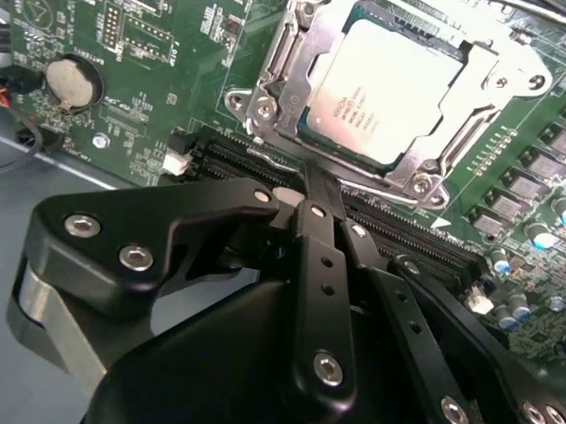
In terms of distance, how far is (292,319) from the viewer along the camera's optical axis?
0.248 feet

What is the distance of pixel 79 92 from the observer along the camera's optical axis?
0.513 ft

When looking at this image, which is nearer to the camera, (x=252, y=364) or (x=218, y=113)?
(x=252, y=364)

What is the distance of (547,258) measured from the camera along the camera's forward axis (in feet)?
0.551

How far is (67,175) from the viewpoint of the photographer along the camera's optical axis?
177 mm

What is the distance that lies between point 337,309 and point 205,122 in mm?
109

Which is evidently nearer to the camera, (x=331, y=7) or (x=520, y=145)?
(x=331, y=7)

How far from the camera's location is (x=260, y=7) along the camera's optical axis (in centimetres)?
13.1

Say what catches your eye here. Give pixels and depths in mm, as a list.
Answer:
- cpu (385,89): 131 mm
- motherboard (158,66): 150 mm

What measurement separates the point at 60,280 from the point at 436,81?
0.410 feet

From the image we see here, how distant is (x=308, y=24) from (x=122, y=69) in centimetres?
8.0

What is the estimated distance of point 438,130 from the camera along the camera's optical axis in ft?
0.453

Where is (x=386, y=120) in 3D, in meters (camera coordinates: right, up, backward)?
(0.039, 0.034, -0.138)

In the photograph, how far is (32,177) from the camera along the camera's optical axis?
0.550ft

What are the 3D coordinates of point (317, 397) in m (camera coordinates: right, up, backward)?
(0.006, -0.030, -0.061)

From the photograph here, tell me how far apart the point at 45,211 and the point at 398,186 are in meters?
0.125

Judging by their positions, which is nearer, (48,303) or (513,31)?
(48,303)

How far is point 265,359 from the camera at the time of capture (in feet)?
0.231
